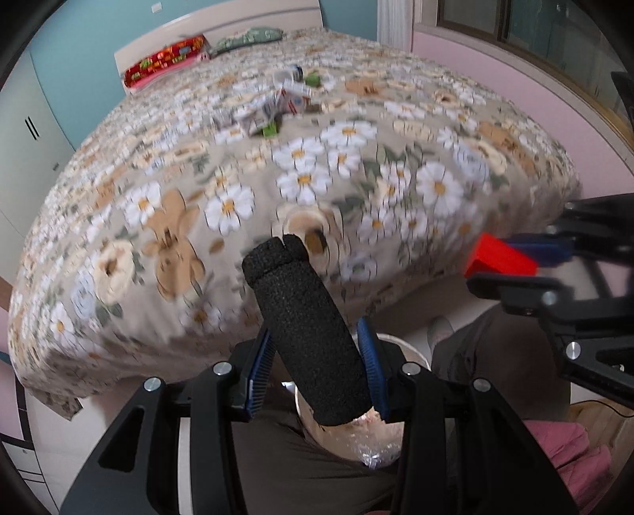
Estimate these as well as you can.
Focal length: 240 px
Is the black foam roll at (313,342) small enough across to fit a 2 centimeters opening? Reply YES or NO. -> NO.
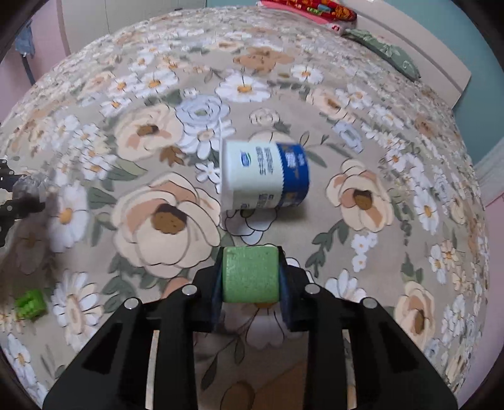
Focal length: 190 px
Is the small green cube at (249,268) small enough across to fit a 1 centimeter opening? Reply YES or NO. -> NO.
